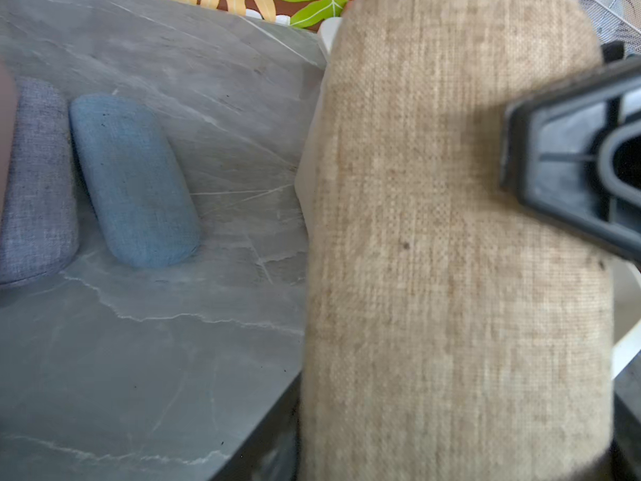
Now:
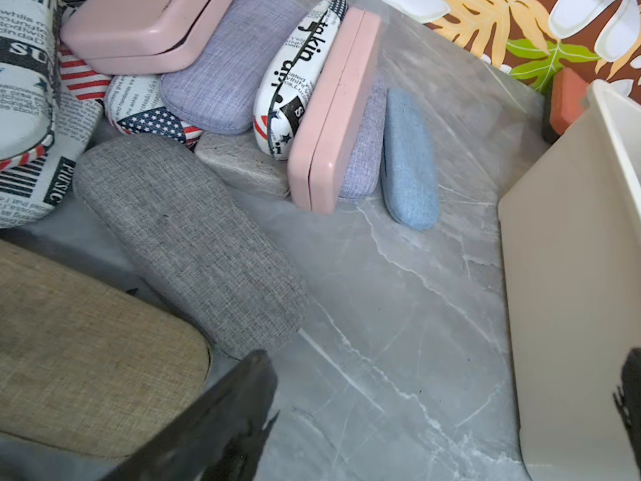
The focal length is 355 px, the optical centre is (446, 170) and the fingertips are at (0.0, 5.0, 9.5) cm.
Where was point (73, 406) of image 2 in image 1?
out of view
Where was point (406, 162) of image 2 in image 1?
[122, 192]
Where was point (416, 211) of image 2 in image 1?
[155, 247]
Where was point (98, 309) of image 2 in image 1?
out of view
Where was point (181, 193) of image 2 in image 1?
out of view
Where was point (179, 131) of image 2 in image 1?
out of view
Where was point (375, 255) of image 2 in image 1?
[113, 323]
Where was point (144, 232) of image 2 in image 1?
out of view
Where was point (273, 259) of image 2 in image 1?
out of view
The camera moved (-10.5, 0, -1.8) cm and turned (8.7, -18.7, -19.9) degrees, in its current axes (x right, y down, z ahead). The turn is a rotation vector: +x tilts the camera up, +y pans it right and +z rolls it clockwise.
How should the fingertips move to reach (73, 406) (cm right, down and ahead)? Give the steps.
In image 1: out of view, so can't triangulate
Depth by eye ~ 15.6 cm
Right of the camera ~ -16.5 cm
Down from the camera ~ 9.8 cm
From the fingertips = (right, down, depth) - fingertips = (-16.5, 9.8, 15.6) - (0.0, 5.0, 9.5) = (-16.5, 4.8, 6.1) cm
Would the fingertips close on that exact spot? no
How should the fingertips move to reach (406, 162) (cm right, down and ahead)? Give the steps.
In image 1: (122, 192)
Lens distortion: small
Without the rotation = (122, 192) rotated by (-8.7, 18.7, 19.9) degrees = (290, 163)
Parallax in x = 290 - 406 = -116 px
Pixels from centre = 290 - 446 = -156 px
Depth = (focal length * move right - pixels from centre * move ahead) / parallax = (355 * (-10.5) - (-156) * (-1.8)) / (-116) = (-3727.5 - 280.8) / (-116) = -4008.3 / (-116) = 34.6 cm
Right of the camera = (x - centre x) * depth / focal length = (406 - 446) * 34.6 / 355 = -3.9 cm
Down from the camera = (y - centre y) * depth / focal length = (162 - 170) * 34.6 / 355 = -0.8 cm
From the fingertips = (right, down, depth) - fingertips = (-3.9, -0.8, 34.6) - (0.0, 5.0, 9.5) = (-3.9, -5.8, 25.1) cm
Would the fingertips close on that exact spot? no
